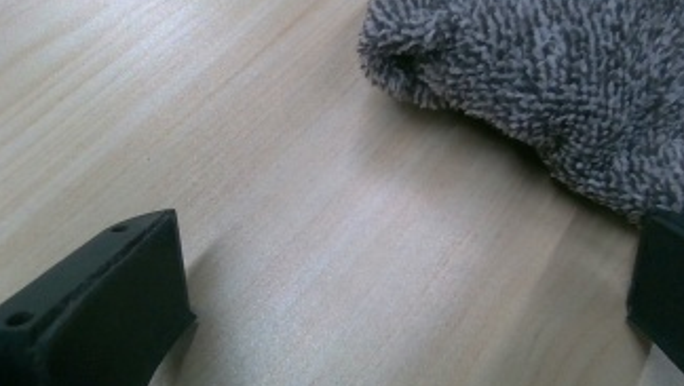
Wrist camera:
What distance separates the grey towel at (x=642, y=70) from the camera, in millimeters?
approx. 89 mm
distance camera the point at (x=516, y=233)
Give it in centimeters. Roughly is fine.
approx. 11 cm
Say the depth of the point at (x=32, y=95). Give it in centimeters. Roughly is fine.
approx. 13 cm
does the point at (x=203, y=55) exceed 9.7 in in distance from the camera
no
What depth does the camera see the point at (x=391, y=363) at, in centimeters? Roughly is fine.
approx. 9 cm
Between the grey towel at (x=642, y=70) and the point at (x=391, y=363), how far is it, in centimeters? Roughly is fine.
approx. 8 cm
